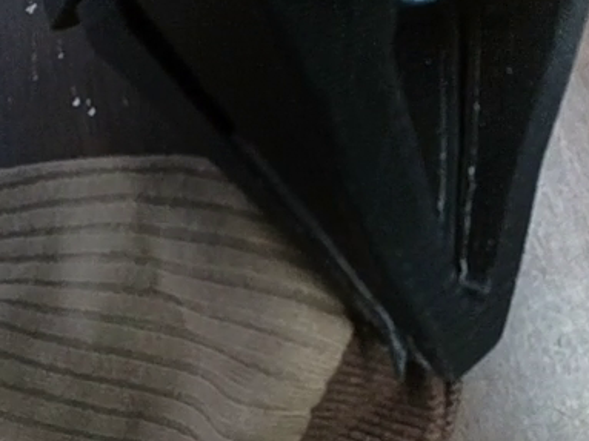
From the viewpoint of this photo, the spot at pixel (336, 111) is 1.7 inches away.
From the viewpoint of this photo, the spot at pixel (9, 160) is 4.8 inches away.
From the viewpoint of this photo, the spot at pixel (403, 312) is 2.7 inches away.
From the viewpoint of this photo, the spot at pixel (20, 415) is 4.2 inches away.
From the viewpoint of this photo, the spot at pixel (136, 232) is 4.3 inches away.
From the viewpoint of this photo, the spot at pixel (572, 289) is 3.6 inches away.
